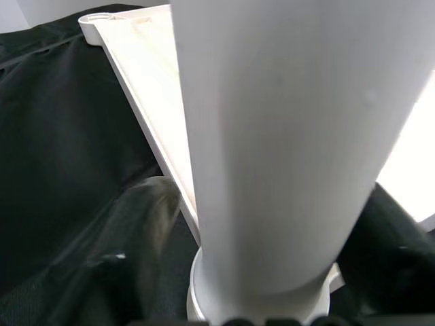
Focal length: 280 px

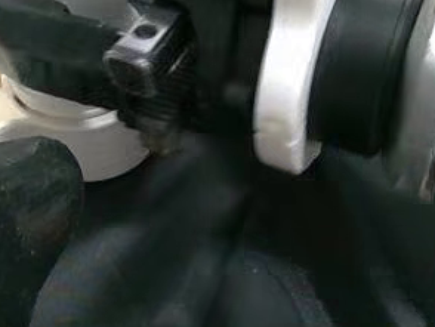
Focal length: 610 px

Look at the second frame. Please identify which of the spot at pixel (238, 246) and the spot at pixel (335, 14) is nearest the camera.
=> The spot at pixel (335, 14)
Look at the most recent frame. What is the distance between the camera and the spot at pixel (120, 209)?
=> 208 millimetres
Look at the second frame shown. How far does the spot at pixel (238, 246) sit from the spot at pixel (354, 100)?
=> 85 millimetres
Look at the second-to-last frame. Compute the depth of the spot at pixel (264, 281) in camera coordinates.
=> 70 millimetres
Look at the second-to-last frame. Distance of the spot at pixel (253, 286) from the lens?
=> 72 millimetres
